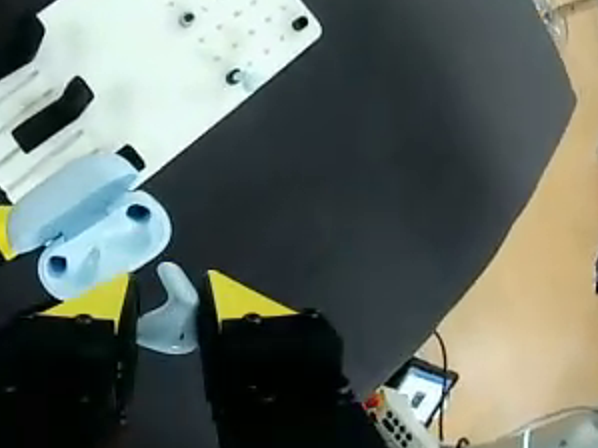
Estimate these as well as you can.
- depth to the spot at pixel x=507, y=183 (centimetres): 49
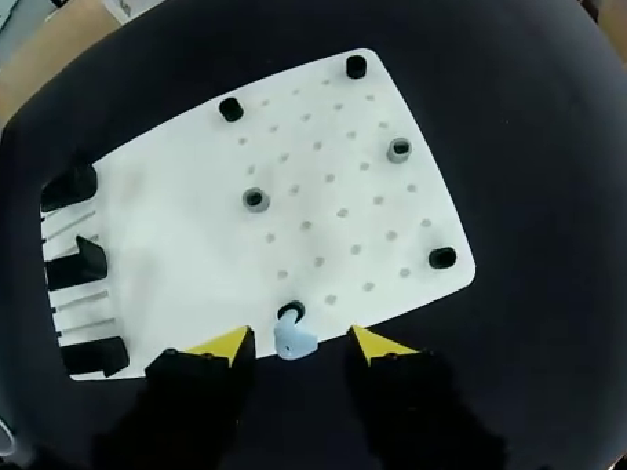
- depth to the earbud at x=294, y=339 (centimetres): 12
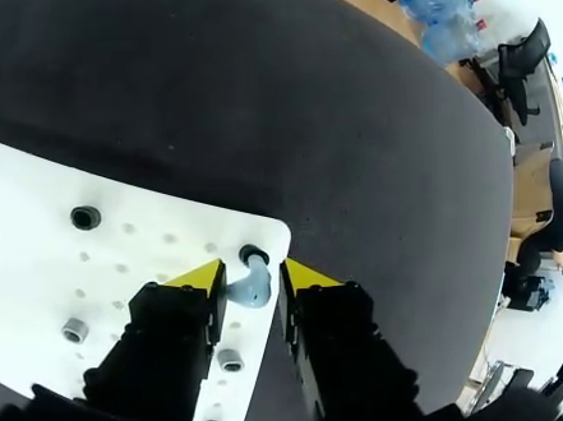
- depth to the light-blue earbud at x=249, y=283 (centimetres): 10
